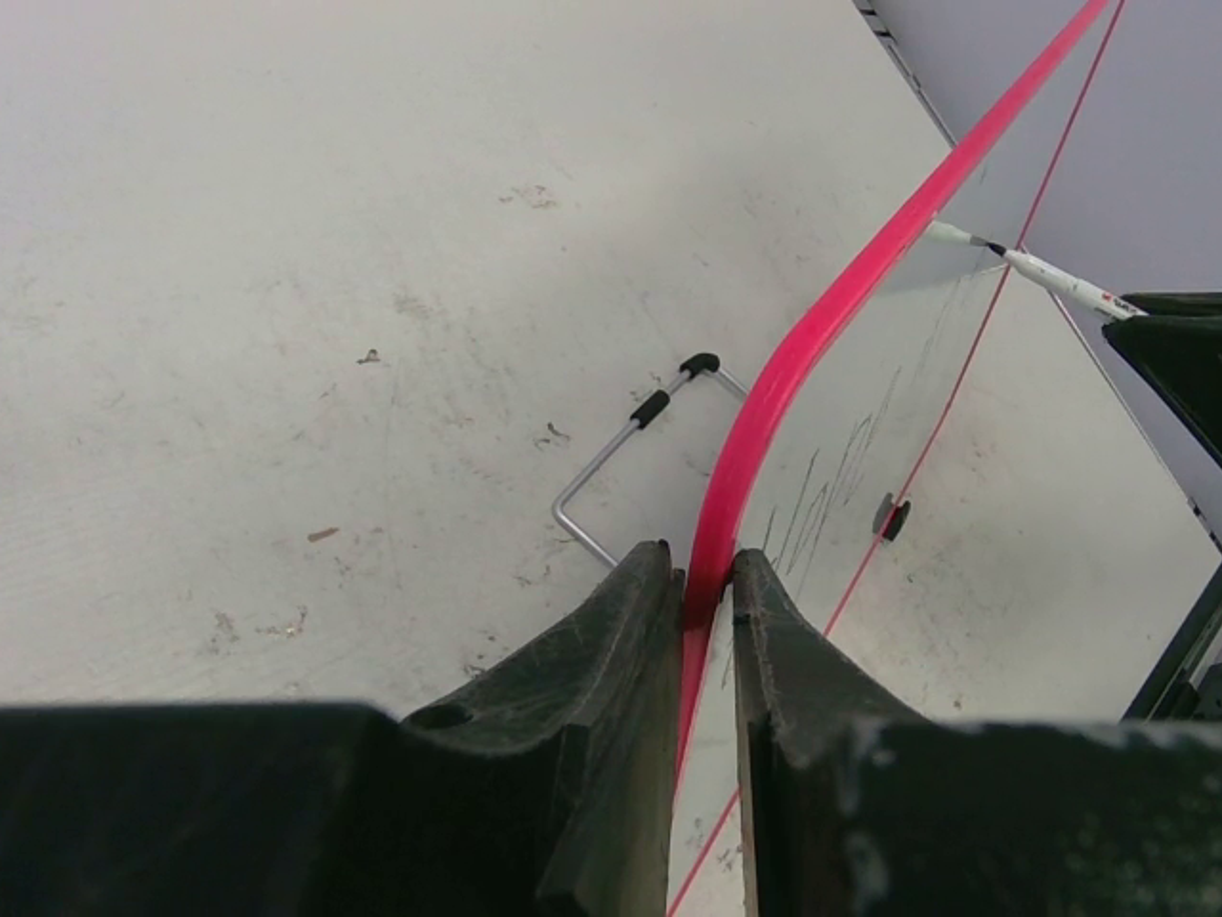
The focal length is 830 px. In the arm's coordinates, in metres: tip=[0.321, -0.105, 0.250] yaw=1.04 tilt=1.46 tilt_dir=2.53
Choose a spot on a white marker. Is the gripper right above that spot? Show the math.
White marker: at (1108, 300)
Spot straight below the gripper: (381, 776)
Gap right in the image ~ 0.182 m
Gap up in the image ~ 0.159 m
Image right, in the arm's axes = (cos(yaw), sin(yaw)) = (cos(1.04), sin(1.04)) = (0.506, 0.862)
Image up, in the arm's axes = (-sin(yaw), cos(yaw)) = (-0.862, 0.506)
Move = gap right * image right + gap up * image up = 0.182 * (0.506, 0.862) + 0.159 * (-0.862, 0.506) = (-0.045, 0.237) m
Target = tip + move = (0.321, -0.105) + (-0.045, 0.237) = (0.276, 0.132) m
Distance to move = sqrt((-0.045)**2 + 0.237**2) = 0.241 m
Lined up (within 0.02 m)? 0.241 >= 0.02, so no
